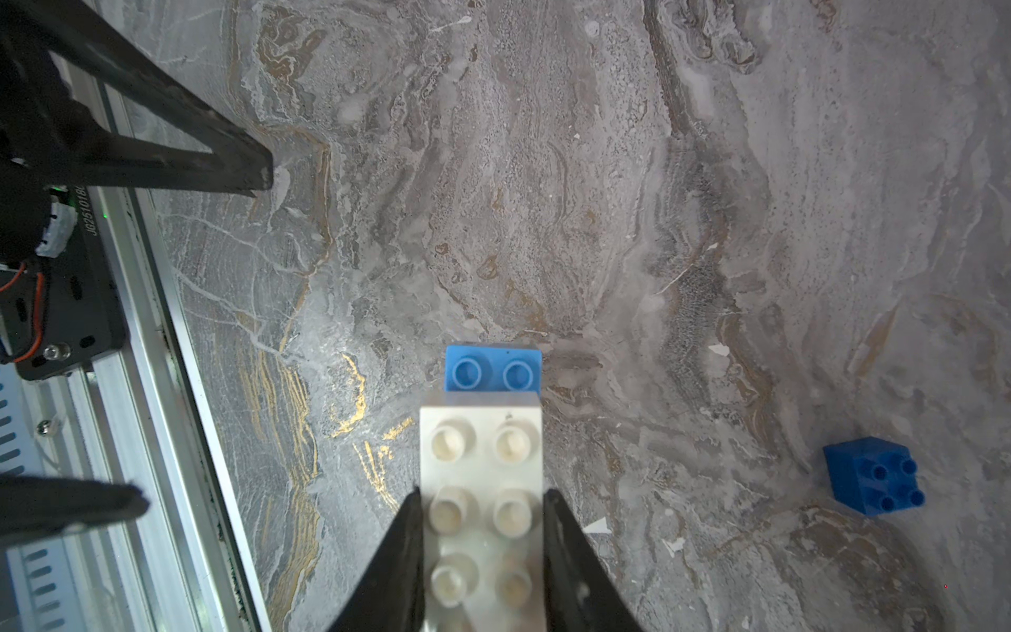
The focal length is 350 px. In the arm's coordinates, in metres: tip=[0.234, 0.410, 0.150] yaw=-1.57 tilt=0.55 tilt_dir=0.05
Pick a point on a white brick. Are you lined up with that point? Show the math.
White brick: at (482, 437)
Spot straight below the gripper: (487, 513)
Offset right in the image ≈ -0.001 m
Offset up in the image ≈ 0.020 m
Image right, in the arm's axes = (cos(yaw), sin(yaw)) = (cos(-1.57), sin(-1.57)) = (0.001, -1.000)
Image up, in the arm's axes = (-sin(yaw), cos(yaw)) = (1.000, 0.001)
Move = offset right × image right + offset up × image up = -0.001 × (0.001, -1.000) + 0.020 × (1.000, 0.001) = (0.020, 0.001) m
Goal = tip + move = (0.234, 0.410) + (0.020, 0.001) = (0.254, 0.411) m
Length of the move = √(0.020² + 0.001²) = 0.02002 m
Lined up (within 0.02 m)? 0.02002 ≥ 0.02, so no
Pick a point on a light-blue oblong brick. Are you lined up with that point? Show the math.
Light-blue oblong brick: at (493, 371)
Spot straight below the gripper: (487, 513)
Offset right in the image ≈ 0.001 m
Offset up in the image ≈ 0.035 m
Image right, in the arm's axes = (cos(yaw), sin(yaw)) = (cos(-1.57), sin(-1.57)) = (0.001, -1.000)
Image up, in the arm's axes = (-sin(yaw), cos(yaw)) = (1.000, 0.001)
Move = offset right × image right + offset up × image up = 0.001 × (0.001, -1.000) + 0.035 × (1.000, 0.001) = (0.035, -0.001) m
Goal = tip + move = (0.234, 0.410) + (0.035, -0.001) = (0.269, 0.409) m
Length of the move = √(0.035² + (-0.001)²) = 0.035 m
Lined up (within 0.02 m)? 0.035 ≥ 0.02, so no
